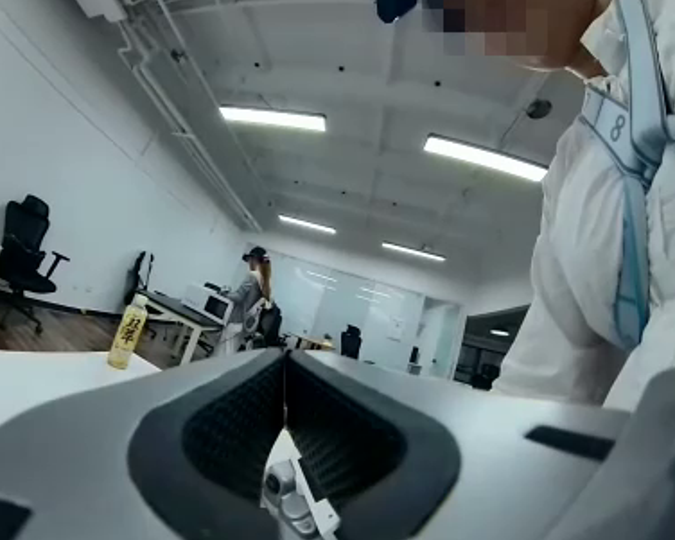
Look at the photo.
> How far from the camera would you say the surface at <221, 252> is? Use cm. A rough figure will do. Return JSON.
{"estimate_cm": 596}
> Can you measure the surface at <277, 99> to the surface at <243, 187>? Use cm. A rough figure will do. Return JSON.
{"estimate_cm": 251}
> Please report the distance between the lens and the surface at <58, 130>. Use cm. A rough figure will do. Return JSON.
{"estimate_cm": 161}
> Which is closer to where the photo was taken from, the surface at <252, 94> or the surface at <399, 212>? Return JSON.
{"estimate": "surface at <252, 94>"}
